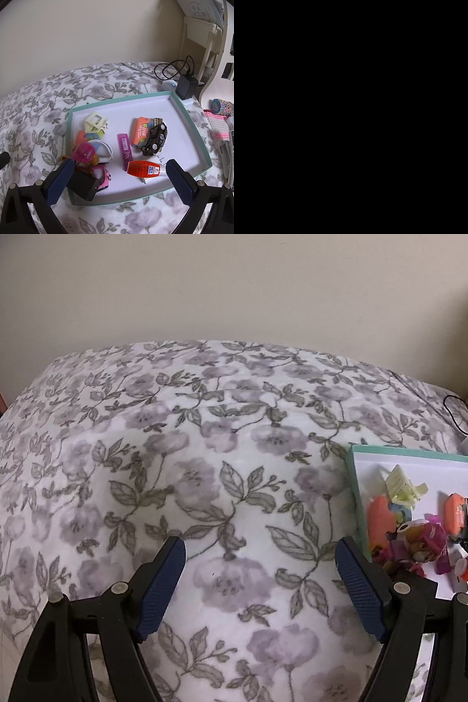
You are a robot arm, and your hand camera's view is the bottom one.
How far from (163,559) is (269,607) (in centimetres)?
15.8

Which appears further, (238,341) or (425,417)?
(238,341)

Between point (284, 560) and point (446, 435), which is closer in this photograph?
point (284, 560)

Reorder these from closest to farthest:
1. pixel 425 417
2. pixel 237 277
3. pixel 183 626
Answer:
1. pixel 183 626
2. pixel 425 417
3. pixel 237 277

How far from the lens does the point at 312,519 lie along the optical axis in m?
0.25

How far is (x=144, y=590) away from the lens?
0.07m

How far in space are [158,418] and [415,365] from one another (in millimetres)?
613

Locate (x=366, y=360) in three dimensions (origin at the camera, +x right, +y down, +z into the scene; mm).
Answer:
(316, -269, 478)

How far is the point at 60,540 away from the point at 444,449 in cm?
62.4

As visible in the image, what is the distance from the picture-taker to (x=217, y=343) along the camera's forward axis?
19.87 inches

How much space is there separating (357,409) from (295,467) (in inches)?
6.87

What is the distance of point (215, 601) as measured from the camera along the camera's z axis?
20.8cm

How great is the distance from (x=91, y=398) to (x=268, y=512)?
1.371 feet

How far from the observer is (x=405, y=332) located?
38.8cm

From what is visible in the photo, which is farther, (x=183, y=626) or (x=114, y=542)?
(x=114, y=542)

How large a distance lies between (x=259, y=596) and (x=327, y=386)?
0.36 metres

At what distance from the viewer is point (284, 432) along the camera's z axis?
1.080 ft

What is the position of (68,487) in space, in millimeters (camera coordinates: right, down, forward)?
(-247, 26, 293)

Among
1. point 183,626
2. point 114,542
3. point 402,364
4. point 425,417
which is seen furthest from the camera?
point 402,364

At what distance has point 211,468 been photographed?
30.0 cm

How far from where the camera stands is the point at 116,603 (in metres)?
0.07

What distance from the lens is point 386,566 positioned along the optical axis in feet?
0.58

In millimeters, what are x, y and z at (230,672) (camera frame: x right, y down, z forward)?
(-9, 189, 163)
